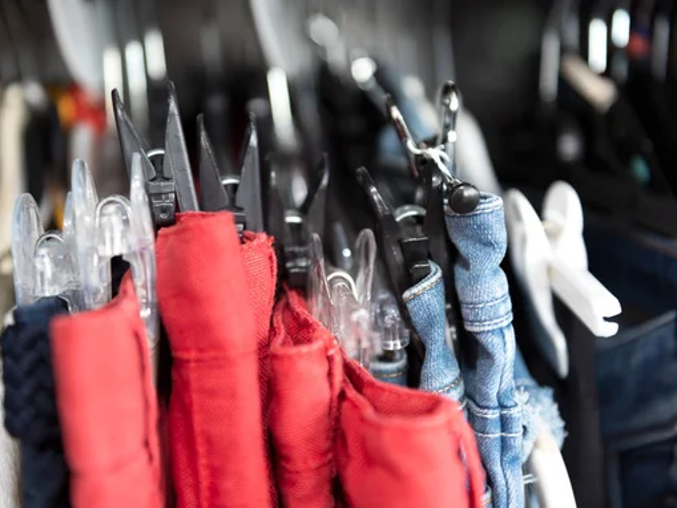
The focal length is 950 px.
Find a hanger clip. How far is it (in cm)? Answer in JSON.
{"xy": [170, 168], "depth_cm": 35.8}
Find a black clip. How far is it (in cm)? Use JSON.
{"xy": [397, 241], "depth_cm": 36.2}
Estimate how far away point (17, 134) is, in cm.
47.6
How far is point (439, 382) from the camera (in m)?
0.35
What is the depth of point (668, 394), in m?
0.43
